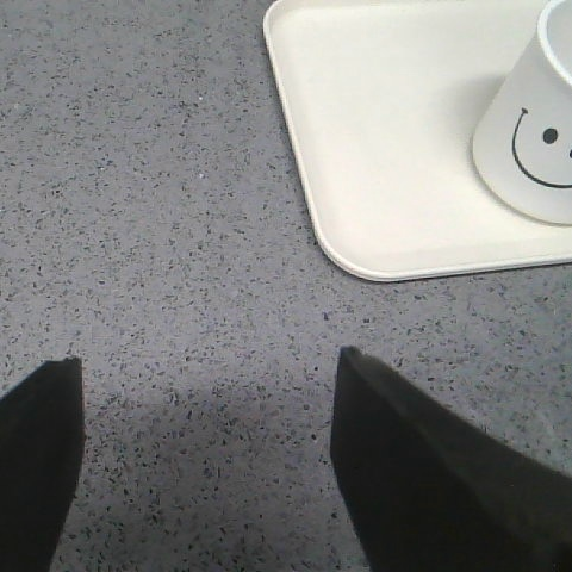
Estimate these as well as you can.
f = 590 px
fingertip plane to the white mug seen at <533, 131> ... 20 centimeters.
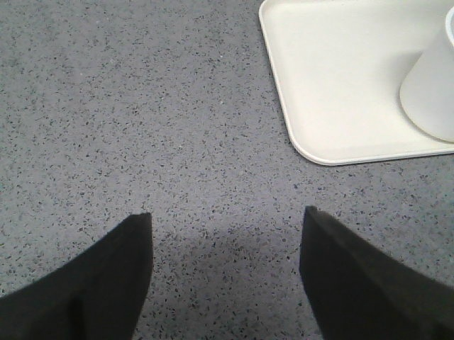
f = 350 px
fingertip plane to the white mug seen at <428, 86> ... 20 centimeters.
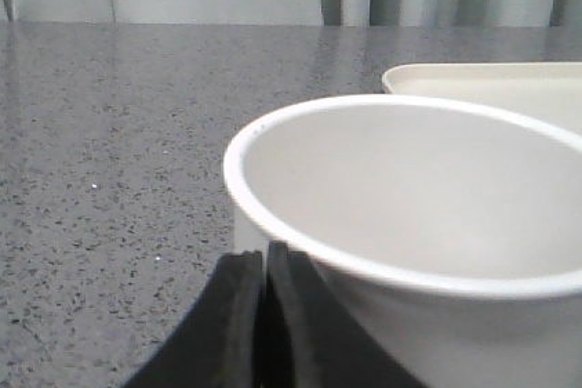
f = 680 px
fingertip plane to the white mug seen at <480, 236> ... 7 centimeters.
